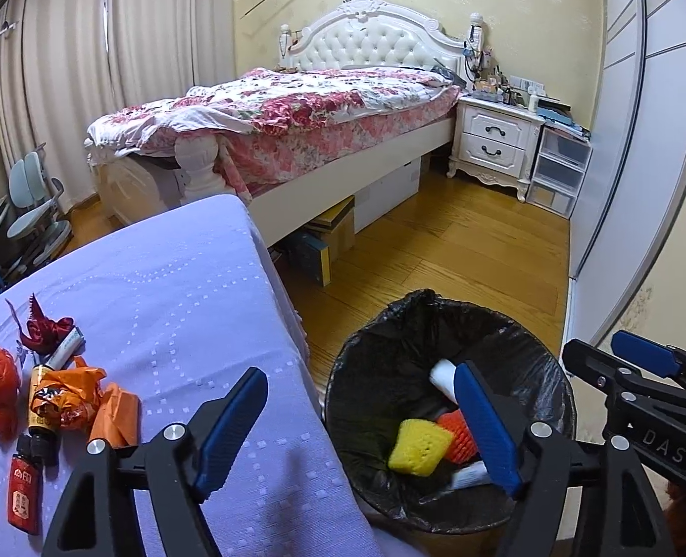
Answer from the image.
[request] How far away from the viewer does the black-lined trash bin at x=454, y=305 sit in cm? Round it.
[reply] 36 cm
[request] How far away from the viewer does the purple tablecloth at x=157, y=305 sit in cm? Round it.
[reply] 20 cm
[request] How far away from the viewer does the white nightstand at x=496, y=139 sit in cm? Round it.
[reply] 151 cm
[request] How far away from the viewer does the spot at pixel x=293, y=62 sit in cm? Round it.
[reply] 238 cm
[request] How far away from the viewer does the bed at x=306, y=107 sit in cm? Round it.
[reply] 72 cm
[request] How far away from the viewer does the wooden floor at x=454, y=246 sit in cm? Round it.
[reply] 127 cm
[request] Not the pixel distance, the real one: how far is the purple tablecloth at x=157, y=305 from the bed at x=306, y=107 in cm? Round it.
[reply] 71 cm
